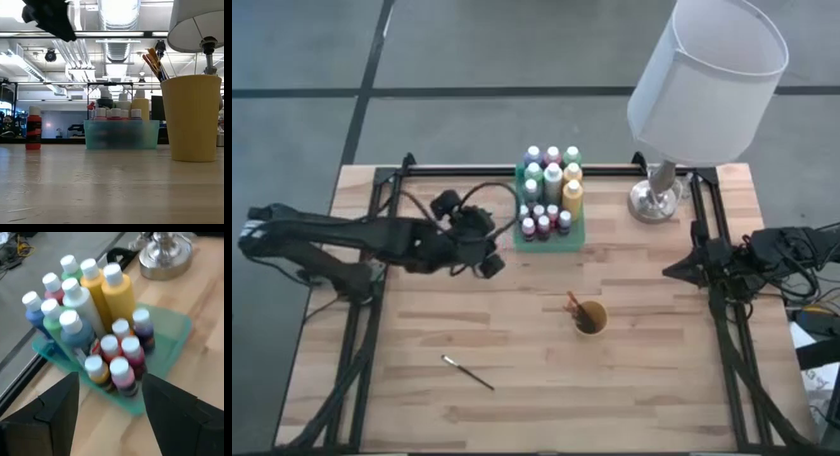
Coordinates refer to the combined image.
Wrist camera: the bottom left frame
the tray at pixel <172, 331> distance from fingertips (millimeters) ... 335
